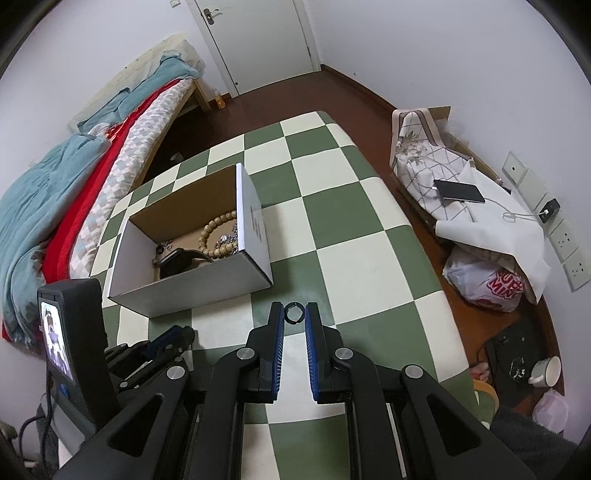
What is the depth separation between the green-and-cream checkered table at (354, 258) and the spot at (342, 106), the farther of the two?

The gap is 100 centimeters.

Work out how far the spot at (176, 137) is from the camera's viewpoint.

I'd estimate 166 centimeters.

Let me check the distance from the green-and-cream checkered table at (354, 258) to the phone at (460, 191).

It's about 50 centimeters.

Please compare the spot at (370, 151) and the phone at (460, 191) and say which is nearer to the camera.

The phone at (460, 191).

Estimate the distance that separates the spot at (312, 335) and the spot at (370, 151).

Around 105 centimeters.

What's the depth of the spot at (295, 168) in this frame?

Maybe 31 centimeters.

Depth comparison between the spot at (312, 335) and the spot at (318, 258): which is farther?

The more distant is the spot at (318, 258).

